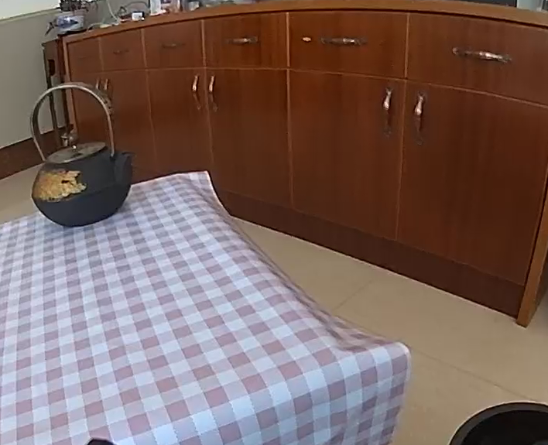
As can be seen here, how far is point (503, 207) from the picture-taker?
1.029 meters

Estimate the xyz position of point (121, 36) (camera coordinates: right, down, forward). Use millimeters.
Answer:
(-654, -813, 1854)

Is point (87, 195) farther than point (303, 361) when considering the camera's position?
Yes

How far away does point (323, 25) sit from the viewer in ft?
3.967

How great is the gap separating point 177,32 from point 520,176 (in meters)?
1.248

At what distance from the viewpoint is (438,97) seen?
1.059 metres

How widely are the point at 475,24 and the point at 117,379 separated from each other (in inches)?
39.54

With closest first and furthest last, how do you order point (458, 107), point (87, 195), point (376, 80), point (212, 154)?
point (87, 195), point (458, 107), point (376, 80), point (212, 154)

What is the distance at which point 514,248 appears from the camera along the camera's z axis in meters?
1.039

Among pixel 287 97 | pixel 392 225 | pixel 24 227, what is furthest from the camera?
pixel 287 97

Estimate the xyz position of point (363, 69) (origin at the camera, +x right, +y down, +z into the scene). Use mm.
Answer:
(222, -405, 1174)

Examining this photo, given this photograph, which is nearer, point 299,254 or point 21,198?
point 299,254

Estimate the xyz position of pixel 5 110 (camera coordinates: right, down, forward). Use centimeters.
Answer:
(-164.2, -75.0, 251.9)

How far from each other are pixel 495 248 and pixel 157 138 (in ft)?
4.539

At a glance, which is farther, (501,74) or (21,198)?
(21,198)

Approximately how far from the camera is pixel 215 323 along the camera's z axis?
393mm

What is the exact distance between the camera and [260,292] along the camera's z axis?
1.413 feet

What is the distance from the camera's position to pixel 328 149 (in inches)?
52.67

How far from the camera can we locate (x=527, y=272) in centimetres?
102.8

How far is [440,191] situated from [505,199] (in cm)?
17.2

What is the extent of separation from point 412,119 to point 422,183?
165 mm

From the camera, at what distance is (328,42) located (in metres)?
1.216

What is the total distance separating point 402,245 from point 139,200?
0.812m
